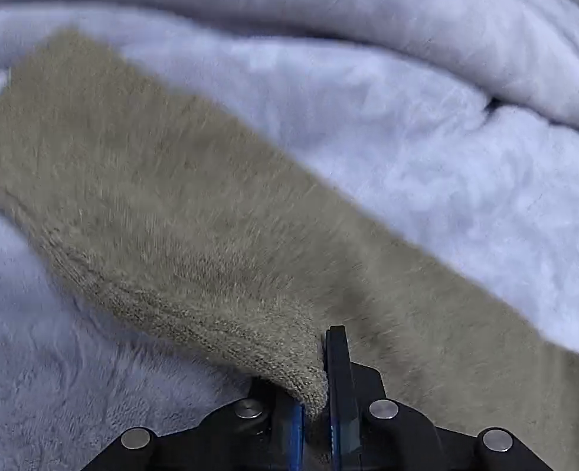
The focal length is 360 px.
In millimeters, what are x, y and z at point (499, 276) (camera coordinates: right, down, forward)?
(113, 22, 172)

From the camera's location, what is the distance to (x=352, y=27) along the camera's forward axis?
0.175 meters

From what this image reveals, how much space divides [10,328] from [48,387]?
0.078ft

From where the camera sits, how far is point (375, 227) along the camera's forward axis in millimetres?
152

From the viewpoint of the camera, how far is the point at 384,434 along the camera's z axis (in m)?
0.070

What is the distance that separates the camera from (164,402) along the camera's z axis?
0.100 m

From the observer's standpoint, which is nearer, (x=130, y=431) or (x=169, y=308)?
(x=130, y=431)

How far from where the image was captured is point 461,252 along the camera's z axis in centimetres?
17.2

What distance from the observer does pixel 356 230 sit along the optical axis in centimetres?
14.1

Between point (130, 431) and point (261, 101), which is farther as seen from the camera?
point (261, 101)

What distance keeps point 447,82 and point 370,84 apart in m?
0.082

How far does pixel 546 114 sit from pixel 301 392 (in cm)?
36.1

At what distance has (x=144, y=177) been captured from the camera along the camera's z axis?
0.389 feet

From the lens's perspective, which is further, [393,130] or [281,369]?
[393,130]

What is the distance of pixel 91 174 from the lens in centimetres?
11.0

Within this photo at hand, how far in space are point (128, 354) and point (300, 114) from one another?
122mm

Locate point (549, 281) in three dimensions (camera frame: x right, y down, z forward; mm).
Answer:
(164, 29, 187)

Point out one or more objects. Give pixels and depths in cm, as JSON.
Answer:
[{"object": "sleeve", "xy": [173, 218], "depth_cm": 11.5}]
